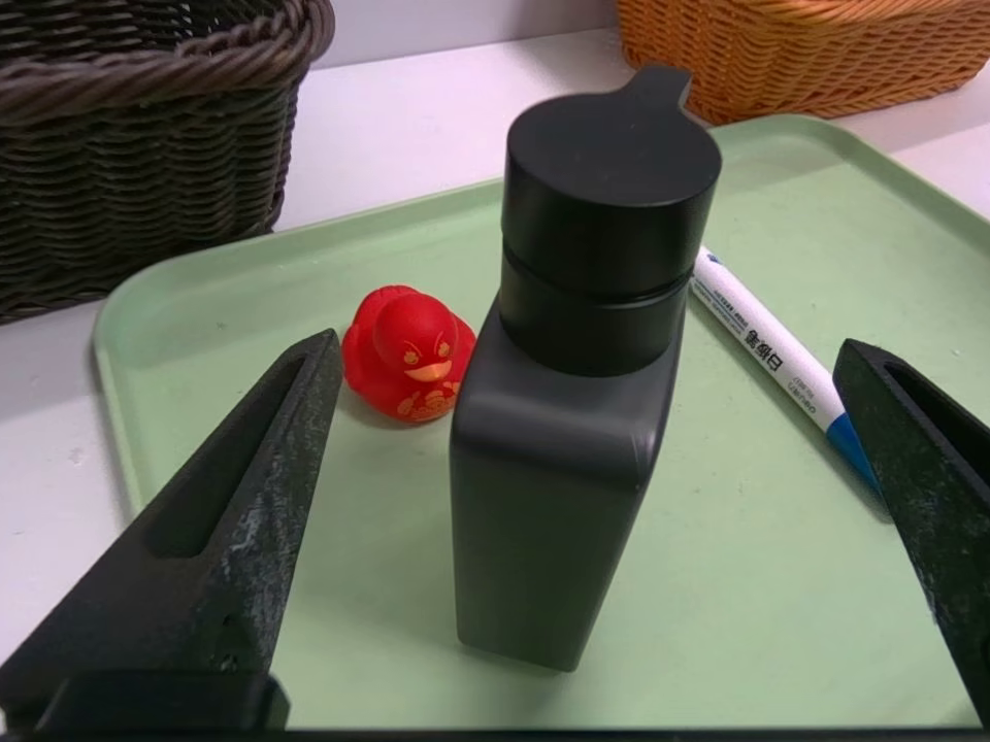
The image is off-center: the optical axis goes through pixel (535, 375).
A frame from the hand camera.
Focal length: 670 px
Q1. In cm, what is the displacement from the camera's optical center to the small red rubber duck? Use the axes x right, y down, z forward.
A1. (-4.0, -0.8, 20.5)

